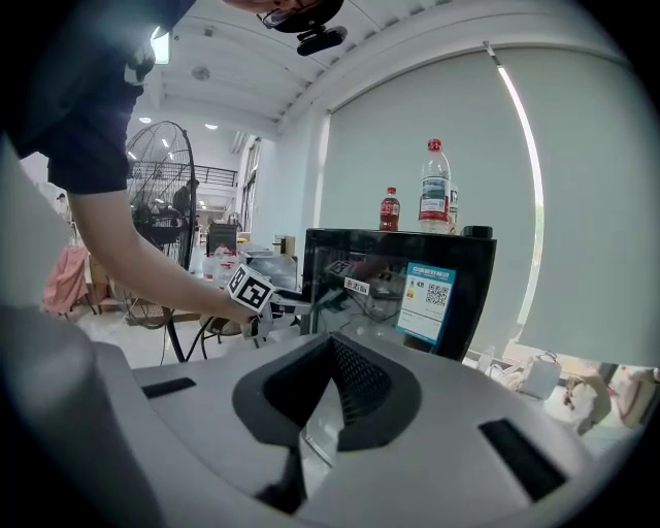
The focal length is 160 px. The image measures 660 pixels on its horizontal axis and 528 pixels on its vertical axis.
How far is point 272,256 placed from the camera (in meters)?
1.50

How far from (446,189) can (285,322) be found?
1.77 m

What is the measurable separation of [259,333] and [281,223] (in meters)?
1.86

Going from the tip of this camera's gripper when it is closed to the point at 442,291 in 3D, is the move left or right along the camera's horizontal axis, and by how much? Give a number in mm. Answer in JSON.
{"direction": "right", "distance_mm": 154}

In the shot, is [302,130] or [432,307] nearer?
[432,307]

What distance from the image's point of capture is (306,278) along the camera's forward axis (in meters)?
0.41

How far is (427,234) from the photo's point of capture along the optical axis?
0.20 metres

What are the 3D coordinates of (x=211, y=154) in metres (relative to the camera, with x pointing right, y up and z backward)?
(-4.988, 4.224, -4.721)

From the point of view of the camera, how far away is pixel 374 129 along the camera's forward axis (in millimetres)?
1102

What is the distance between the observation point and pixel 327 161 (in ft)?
5.21

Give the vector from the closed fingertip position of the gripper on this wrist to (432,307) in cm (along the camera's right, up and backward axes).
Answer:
(14.6, -1.9, -8.6)

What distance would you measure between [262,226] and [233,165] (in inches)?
205.14

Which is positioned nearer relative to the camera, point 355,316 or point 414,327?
point 414,327

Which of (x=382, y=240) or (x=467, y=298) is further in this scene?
(x=382, y=240)

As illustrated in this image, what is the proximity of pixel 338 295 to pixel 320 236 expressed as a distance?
14.2 centimetres

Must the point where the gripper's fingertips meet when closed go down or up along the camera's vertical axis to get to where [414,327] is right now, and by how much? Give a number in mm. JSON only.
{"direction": "down", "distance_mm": 55}

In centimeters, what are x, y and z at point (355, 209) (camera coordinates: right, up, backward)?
(18.8, 41.3, -132.2)

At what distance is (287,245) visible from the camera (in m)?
1.73

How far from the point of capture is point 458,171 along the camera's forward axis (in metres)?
0.70

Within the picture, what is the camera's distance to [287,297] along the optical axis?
406 millimetres

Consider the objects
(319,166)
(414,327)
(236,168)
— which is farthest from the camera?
(236,168)

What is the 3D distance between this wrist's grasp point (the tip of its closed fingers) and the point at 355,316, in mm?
210

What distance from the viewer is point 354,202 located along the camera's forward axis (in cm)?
132.4

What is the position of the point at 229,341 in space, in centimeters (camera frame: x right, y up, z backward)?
(-101.0, -82.2, -123.8)

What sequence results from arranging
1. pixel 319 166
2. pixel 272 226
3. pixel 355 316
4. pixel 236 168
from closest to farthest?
pixel 355 316
pixel 319 166
pixel 272 226
pixel 236 168

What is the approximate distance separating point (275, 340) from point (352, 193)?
5.202 feet

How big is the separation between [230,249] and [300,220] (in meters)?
1.67
